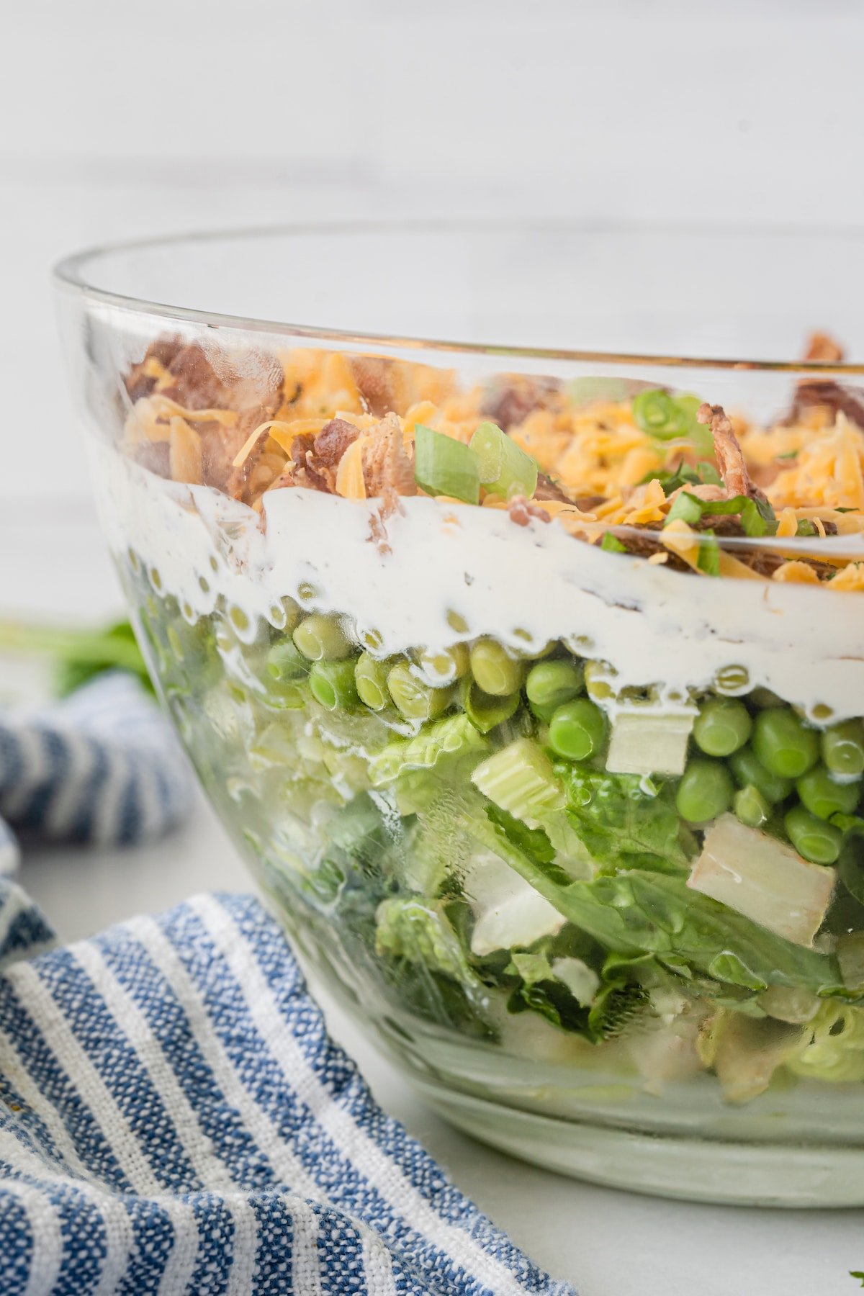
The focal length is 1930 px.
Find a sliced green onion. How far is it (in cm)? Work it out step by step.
Location: (726, 508)
Edge pixels: (672, 505), (776, 520)
Span in the image = √((776 − 672)² + (520 − 505)²) = 105 px
True span ≈ 1.5 cm
Distance = focal length × true span / span in the image = 1930 × 1.5 / 105 = 27.6 cm
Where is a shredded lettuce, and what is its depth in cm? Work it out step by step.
Location: (671, 926)
Edge pixels: (471, 829), (852, 996)
Span in the image = √((852 − 471)² + (996 − 829)²) = 416 px
True span ≈ 6.1 cm
Distance = focal length × true span / span in the image = 1930 × 6.1 / 416 = 28.3 cm
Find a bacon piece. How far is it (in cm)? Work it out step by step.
Location: (728, 453)
Edge pixels: (706, 402), (749, 498)
Span in the image = √((749 − 706)² + (498 − 402)²) = 105 px
True span ≈ 1.6 cm
Distance = focal length × true span / span in the image = 1930 × 1.6 / 105 = 29.4 cm
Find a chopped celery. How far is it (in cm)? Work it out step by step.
Location: (763, 880)
Edge pixels: (703, 844), (824, 916)
Span in the image = √((824 − 703)² + (916 − 844)²) = 141 px
True span ≈ 2.0 cm
Distance = focal length × true span / span in the image = 1930 × 2.0 / 141 = 27.4 cm
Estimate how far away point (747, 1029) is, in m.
0.29
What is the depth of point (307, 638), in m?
0.30
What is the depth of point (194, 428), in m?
0.30
